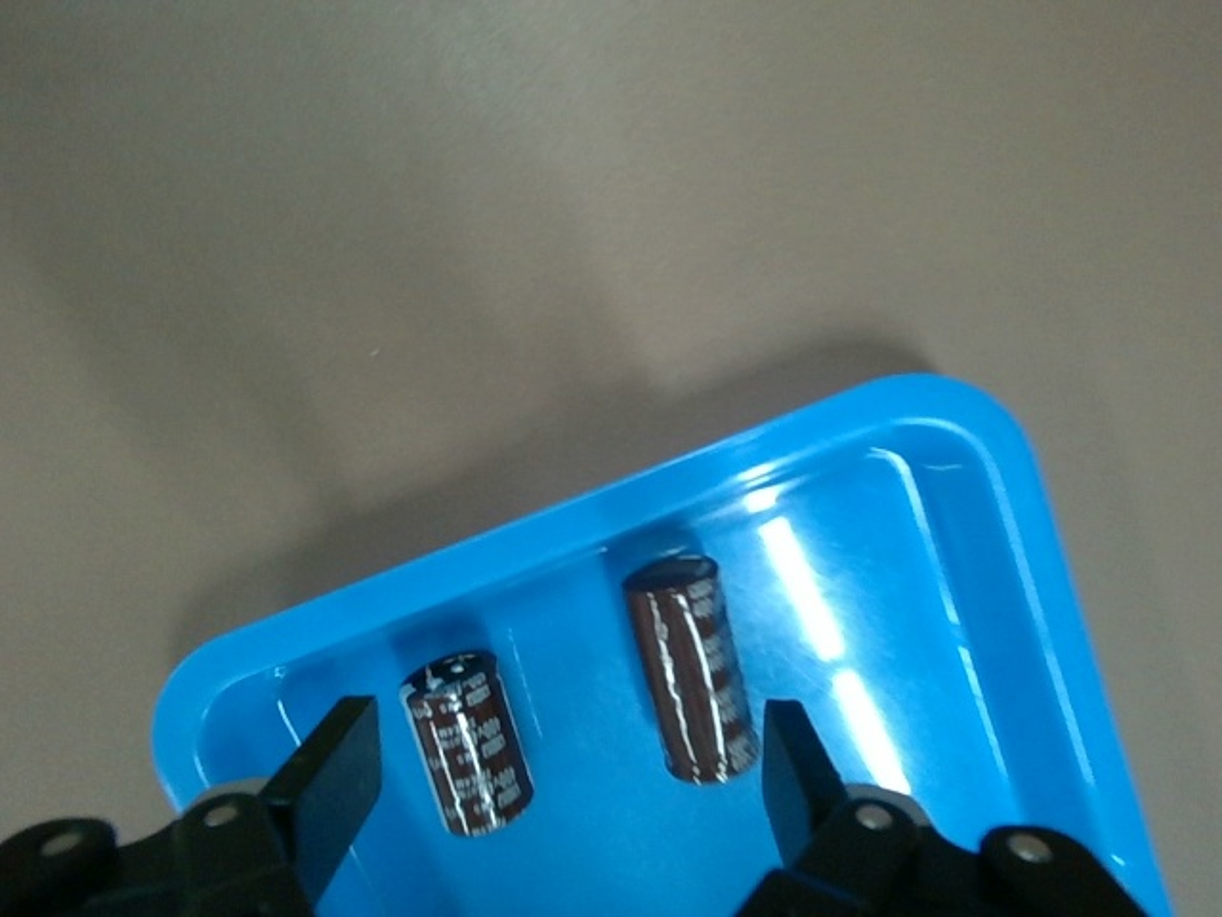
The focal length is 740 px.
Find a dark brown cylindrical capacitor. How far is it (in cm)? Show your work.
Pixel: (455, 702)
Edges: (441, 659), (498, 825)
Size in pixels = sqrt((498 - 441)^2 + (825 - 659)^2) = 176 px
Real size: about 5.1 cm
Depth = focal length * real size / size in pixels = 740 * 5.1 / 176 = 21.4 cm
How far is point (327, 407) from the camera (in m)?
0.225
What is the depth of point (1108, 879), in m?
0.094
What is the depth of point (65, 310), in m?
0.218
